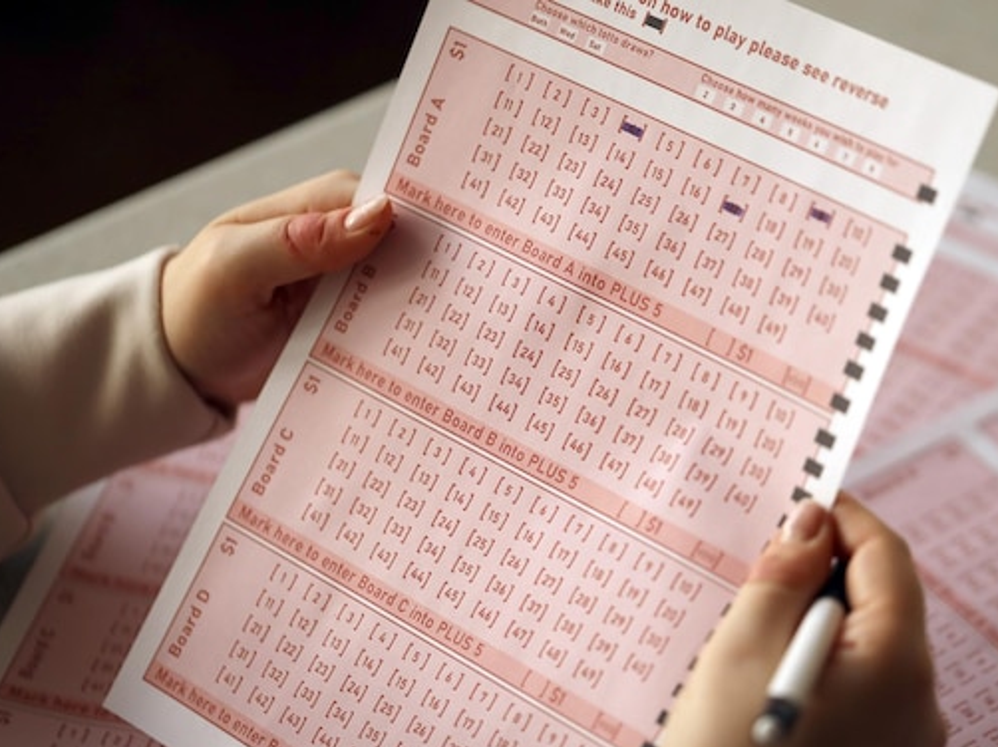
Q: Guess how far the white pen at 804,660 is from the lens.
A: 446 millimeters
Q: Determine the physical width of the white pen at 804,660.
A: 8 millimeters
